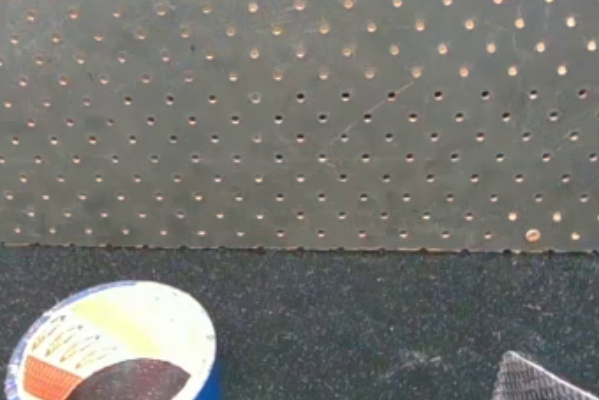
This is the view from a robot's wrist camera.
Question: If you counted objects on each side of the photo's vertical midline, which side's count, left or right, would leave out the perforated pegboard at (436, 55)?
Answer: left

Question: When the perforated pegboard at (436, 55) is dragged toward the photo's centre, which side of it trails, right or left?
Answer: right

